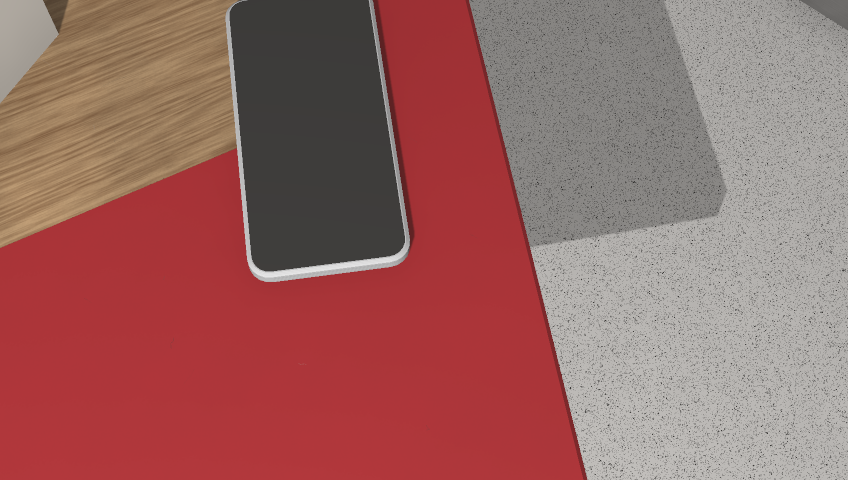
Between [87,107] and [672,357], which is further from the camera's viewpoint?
[672,357]

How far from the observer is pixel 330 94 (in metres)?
0.522

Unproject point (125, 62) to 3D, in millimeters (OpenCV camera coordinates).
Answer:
(-137, -81, 538)

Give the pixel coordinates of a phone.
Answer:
[314, 139]

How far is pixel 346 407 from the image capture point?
0.471 metres

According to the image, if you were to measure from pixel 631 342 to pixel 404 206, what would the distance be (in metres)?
0.928

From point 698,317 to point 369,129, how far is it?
3.150 ft

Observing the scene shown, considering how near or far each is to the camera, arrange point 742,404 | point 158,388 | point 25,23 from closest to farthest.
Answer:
1. point 158,388
2. point 25,23
3. point 742,404

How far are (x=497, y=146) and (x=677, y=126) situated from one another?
103.4 cm

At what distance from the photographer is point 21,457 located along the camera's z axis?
1.512ft

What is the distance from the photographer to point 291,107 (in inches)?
20.45

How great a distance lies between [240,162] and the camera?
508 mm

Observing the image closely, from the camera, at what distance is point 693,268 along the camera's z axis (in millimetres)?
1425

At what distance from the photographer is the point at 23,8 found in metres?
0.511

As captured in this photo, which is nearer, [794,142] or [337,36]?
[337,36]

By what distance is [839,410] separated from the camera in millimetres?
1351

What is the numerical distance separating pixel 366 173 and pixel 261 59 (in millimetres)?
76

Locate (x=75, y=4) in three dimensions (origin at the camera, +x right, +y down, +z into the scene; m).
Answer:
(-0.163, -0.110, 0.552)
